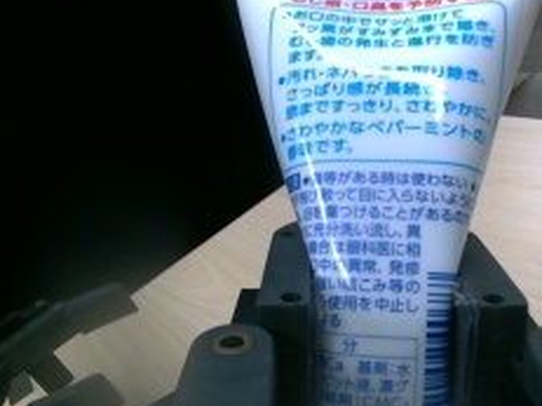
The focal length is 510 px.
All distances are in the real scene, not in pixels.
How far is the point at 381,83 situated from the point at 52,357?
0.324 meters

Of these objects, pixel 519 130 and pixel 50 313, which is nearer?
pixel 50 313

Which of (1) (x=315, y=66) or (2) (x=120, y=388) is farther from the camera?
(2) (x=120, y=388)

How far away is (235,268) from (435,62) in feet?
1.411

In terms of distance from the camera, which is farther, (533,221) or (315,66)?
(533,221)

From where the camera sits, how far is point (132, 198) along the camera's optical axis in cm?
117.8

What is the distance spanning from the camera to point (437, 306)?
0.235 ft

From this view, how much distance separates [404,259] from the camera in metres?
0.069

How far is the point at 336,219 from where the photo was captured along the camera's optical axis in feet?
0.231

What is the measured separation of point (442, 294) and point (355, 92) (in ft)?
0.104

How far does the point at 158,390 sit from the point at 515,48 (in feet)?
1.235

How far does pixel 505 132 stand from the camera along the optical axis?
51.1cm

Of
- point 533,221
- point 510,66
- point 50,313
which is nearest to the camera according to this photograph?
point 510,66

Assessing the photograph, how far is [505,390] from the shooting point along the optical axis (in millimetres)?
70

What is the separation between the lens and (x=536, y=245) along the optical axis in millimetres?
358

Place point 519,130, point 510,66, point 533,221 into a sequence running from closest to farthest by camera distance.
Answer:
point 510,66, point 533,221, point 519,130

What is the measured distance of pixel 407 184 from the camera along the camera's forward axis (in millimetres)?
68

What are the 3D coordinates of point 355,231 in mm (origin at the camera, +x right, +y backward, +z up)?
(12, -70, -4)

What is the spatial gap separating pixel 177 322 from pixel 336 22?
0.408m

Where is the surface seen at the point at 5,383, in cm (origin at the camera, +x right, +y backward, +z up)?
(-15.4, -30.8, -10.6)

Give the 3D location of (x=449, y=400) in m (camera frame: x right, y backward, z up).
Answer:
(0.028, -0.075, -0.031)

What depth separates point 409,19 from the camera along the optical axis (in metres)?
0.075

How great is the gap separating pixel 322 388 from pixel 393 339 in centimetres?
1.4
